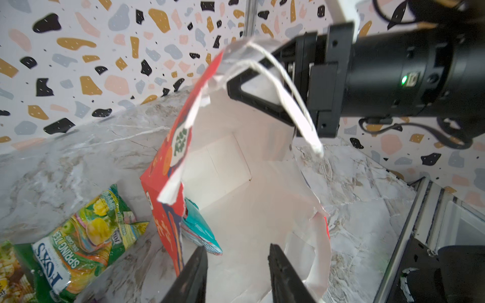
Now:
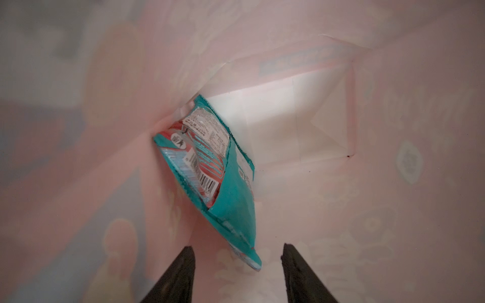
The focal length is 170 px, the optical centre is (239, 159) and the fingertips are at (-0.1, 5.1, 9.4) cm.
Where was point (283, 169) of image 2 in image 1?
[216, 199]
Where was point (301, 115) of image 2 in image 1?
[215, 162]
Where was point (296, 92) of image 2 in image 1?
[211, 153]
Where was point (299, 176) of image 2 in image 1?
[227, 200]
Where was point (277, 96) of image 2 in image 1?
[201, 158]
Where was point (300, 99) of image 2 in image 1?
[214, 155]
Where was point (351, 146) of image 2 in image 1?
[247, 173]
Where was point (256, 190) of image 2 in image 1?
[206, 217]
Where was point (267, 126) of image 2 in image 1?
[200, 177]
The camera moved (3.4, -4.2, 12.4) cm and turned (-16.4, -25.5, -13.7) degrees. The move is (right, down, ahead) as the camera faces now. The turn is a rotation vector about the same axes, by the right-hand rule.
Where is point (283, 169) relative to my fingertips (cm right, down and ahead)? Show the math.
In image 1: (216, 199)
Lens distortion: small, but non-square pixels can throw off triangulation
Depth ≈ 25.8 cm
Right of the camera = (x - centre x) × depth / focal length = (283 - 239) × 25.8 / 170 = 6.7 cm
Down from the camera = (y - centre y) × depth / focal length = (169 - 159) × 25.8 / 170 = 1.5 cm
Offset = (right, down, depth) - fingertips = (6.7, 1.5, 25.8) - (-0.1, 5.1, 9.4) = (6.8, -3.6, 16.4) cm
Between the fingers? no
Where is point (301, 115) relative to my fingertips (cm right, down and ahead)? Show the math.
In image 1: (215, 162)
Lens distortion: small
Without the rotation = (215, 162) rotated by (16.4, 25.5, 13.7) degrees = (299, 114)
Parallax in x = 299 - 301 = -2 px, too small to triangulate
Depth ≈ 25.2 cm
Right of the camera ≈ 9.2 cm
Down from the camera ≈ -6.1 cm
Offset = (right, down, depth) - fingertips = (9.2, -6.1, 25.2) - (-0.1, 5.1, 9.4) = (9.3, -11.2, 15.8) cm
Between the fingers? no
